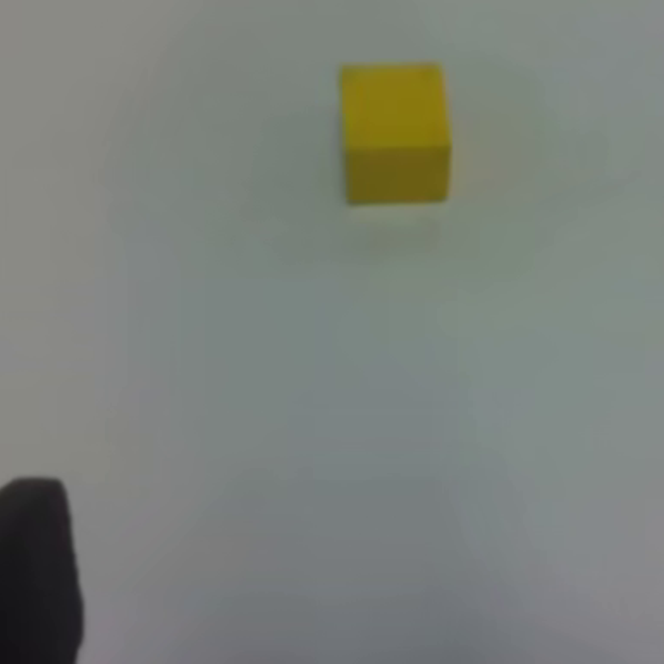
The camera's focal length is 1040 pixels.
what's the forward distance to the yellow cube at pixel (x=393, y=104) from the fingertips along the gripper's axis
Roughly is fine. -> ~26 centimeters.
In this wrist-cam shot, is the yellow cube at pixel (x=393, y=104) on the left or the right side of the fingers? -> Left.
